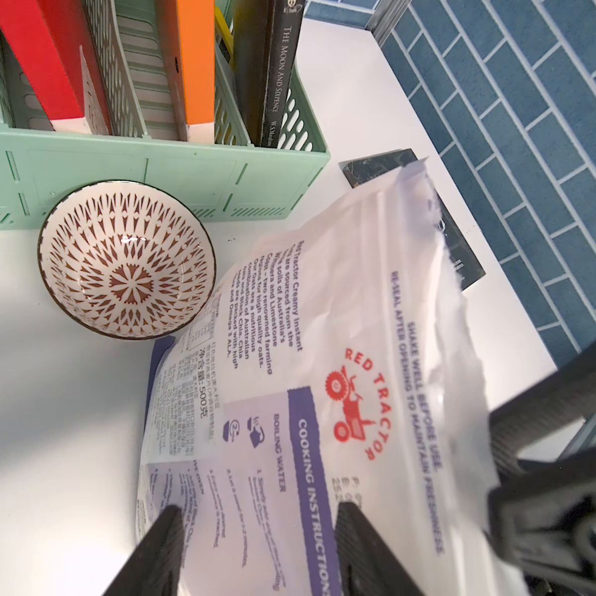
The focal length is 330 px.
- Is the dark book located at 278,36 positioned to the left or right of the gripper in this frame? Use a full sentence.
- Measured against the claw, the dark book located at 278,36 lies right.
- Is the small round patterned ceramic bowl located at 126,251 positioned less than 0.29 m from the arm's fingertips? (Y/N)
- Y
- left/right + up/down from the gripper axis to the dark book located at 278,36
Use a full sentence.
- In the gripper's own frame, pointing the fingers straight at the dark book located at 278,36 calls for a shift of 1.0 cm right and 13.5 cm up.
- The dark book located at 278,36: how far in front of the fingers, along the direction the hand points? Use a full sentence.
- The forward offset of the dark book located at 278,36 from the gripper's fingertips along the approach axis is 16.4 cm.
